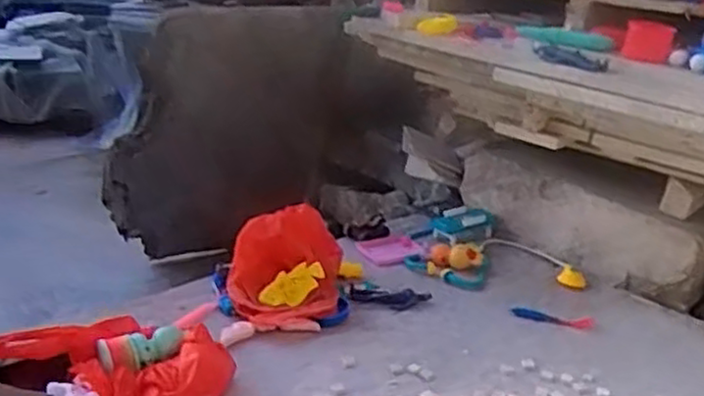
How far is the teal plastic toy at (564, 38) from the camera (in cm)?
108.5
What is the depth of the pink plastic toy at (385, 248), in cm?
129.6
